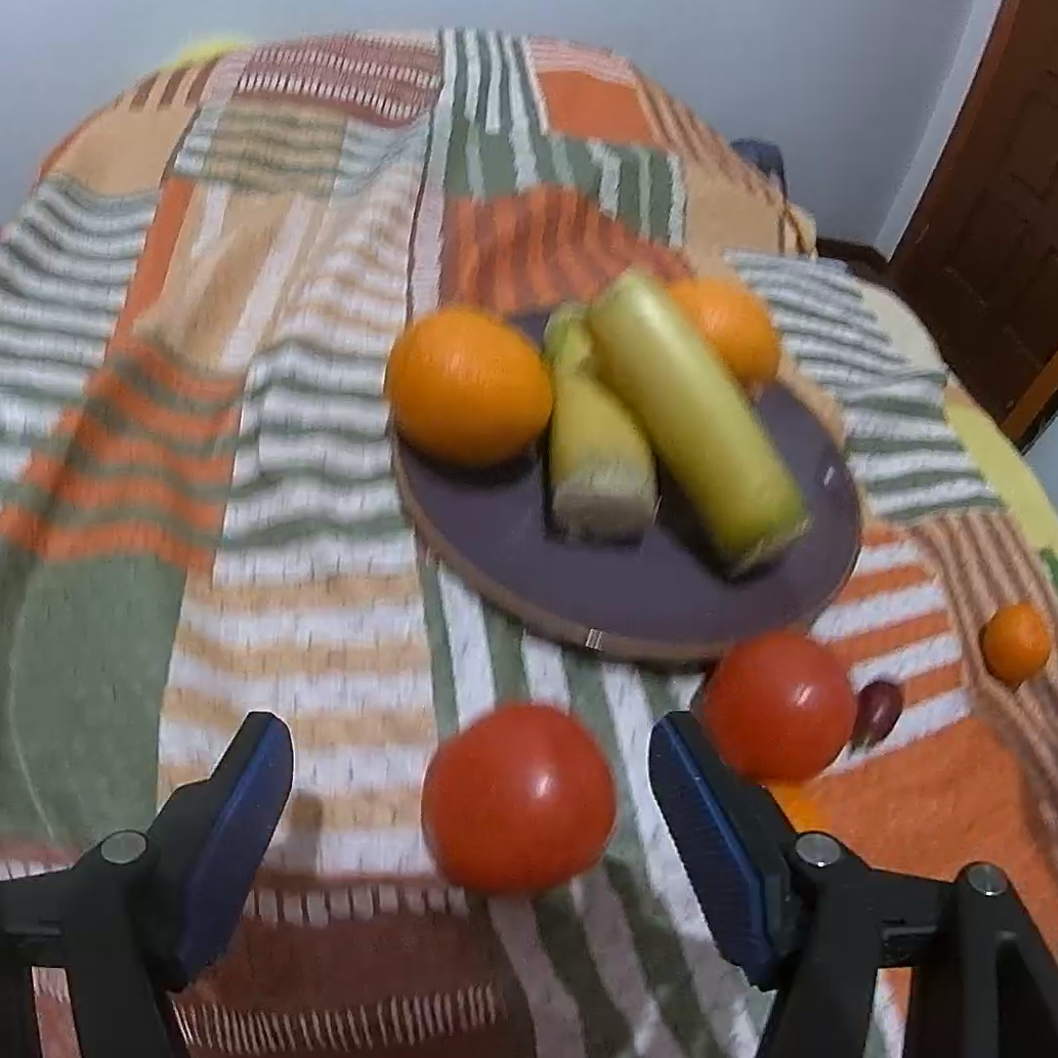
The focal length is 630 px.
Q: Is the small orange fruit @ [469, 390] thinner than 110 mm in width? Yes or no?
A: Yes
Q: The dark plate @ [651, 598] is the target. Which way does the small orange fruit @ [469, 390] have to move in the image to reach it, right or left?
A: right
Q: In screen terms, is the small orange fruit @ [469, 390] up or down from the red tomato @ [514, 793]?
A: up
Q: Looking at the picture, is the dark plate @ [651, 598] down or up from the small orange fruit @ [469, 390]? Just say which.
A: down
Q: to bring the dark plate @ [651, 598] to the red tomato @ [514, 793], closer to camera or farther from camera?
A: closer
